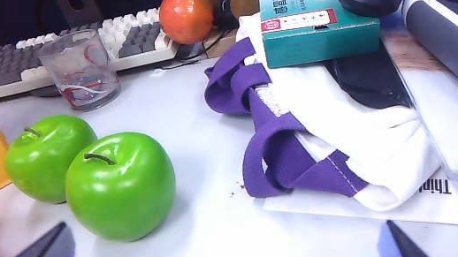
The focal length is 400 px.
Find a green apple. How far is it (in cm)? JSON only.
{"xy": [120, 178], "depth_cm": 29.1}
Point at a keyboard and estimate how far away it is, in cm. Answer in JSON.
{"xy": [10, 70], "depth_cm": 64.7}
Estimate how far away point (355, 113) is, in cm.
32.7
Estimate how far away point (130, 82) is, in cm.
59.2
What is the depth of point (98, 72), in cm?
54.1
